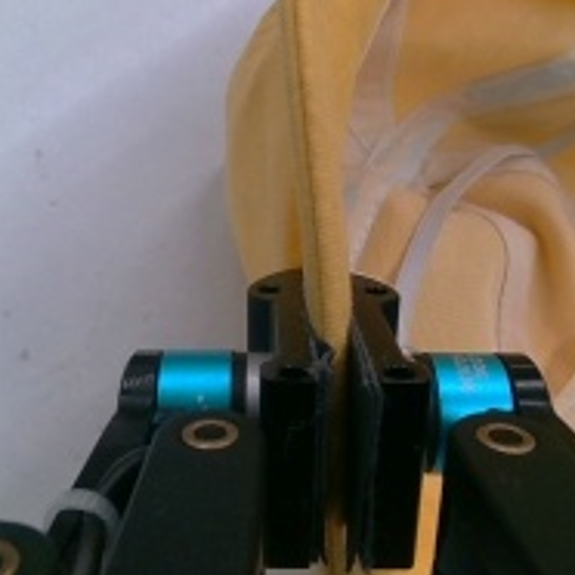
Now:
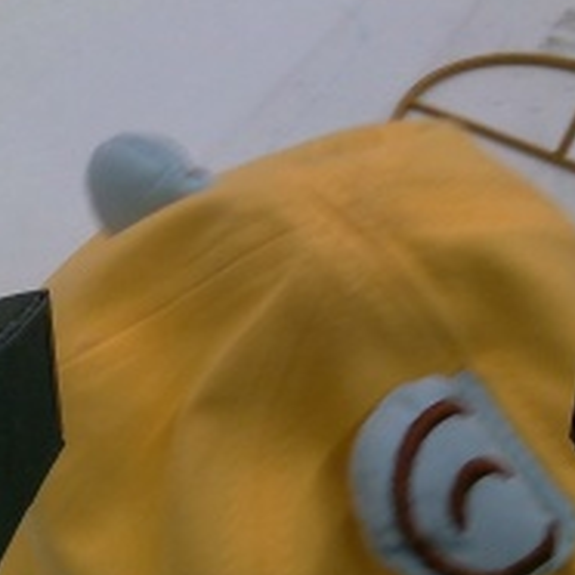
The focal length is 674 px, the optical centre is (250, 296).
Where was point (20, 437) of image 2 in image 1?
on the gripper
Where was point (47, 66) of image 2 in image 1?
out of view
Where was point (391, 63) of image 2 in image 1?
out of view
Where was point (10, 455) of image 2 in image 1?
on the gripper
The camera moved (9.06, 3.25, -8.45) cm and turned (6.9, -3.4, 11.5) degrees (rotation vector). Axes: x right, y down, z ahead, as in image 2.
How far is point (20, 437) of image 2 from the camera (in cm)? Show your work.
Match in image 1: it moves with the camera, so can't triangulate
Estimated depth ≈ 8.5 cm
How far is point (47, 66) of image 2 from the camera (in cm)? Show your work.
Match in image 1: out of view, so can't triangulate
Estimated depth ≈ 34.5 cm
